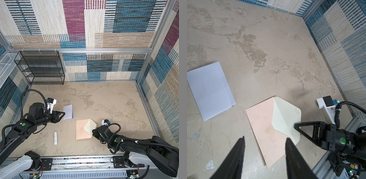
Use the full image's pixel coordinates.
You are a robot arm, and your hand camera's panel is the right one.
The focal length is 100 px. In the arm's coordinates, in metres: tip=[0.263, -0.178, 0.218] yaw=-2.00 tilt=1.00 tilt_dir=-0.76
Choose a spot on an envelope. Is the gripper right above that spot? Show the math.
Envelope: at (263, 123)
Where the gripper would land: (227, 141)
Gap right in the picture ≈ 0.102 m
Gap up in the picture ≈ 0.044 m
Picture right, in the arm's axes = (cos(yaw), sin(yaw)) = (cos(-2.00), sin(-2.00)) = (-0.416, -0.909)
Picture up, in the arm's axes = (-sin(yaw), cos(yaw)) = (0.909, -0.416)
Move = gap right × picture right + gap up × picture up = 0.102 × (-0.416, -0.909) + 0.044 × (0.909, -0.416) = (-0.002, -0.111) m
Goal = tip + move = (0.263, -0.178) + (-0.002, -0.111) = (0.261, -0.289) m
Length of the move = √((-0.002)² + (-0.111)²) = 0.111 m
Lined up (within 0.02 m)? 0.111 ≥ 0.02, so no
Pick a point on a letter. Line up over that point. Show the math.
Letter: at (210, 91)
Where the gripper would land: (227, 141)
Gap right in the picture ≈ -0.062 m
Gap up in the picture ≈ 0.112 m
Picture right, in the arm's axes = (cos(yaw), sin(yaw)) = (cos(-2.00), sin(-2.00)) = (-0.416, -0.909)
Picture up, in the arm's axes = (-sin(yaw), cos(yaw)) = (0.909, -0.416)
Move = gap right × picture right + gap up × picture up = -0.062 × (-0.416, -0.909) + 0.112 × (0.909, -0.416) = (0.128, 0.010) m
Goal = tip + move = (0.263, -0.178) + (0.128, 0.010) = (0.391, -0.168) m
Length of the move = √(0.128² + 0.010²) = 0.128 m
Lined up before moving (within 0.02 m)? 0.128 ≥ 0.02, so no
